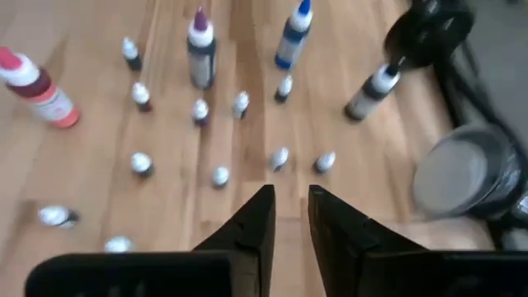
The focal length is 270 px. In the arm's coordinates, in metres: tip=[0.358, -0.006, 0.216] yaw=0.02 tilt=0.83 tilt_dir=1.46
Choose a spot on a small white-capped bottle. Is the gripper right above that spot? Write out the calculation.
Small white-capped bottle: at (241, 104)
Going straight down, the gripper lands at: (250, 253)
Offset right in the image ~ -0.022 m
Offset up in the image ~ 0.174 m
Image right, in the arm's axes = (cos(yaw), sin(yaw)) = (cos(0.02), sin(0.02)) = (1.000, 0.020)
Image up, in the arm's axes = (-sin(yaw), cos(yaw)) = (-0.020, 1.000)
Move = offset right * image right + offset up * image up = -0.022 * (1.000, 0.020) + 0.174 * (-0.020, 1.000) = (-0.025, 0.174) m
Target = tip + move = (0.358, -0.006) + (-0.025, 0.174) = (0.333, 0.168) m
Distance to move = sqrt((-0.025)**2 + 0.174**2) = 0.176 m
Lined up (within 0.02 m)? 0.176 >= 0.02, so no
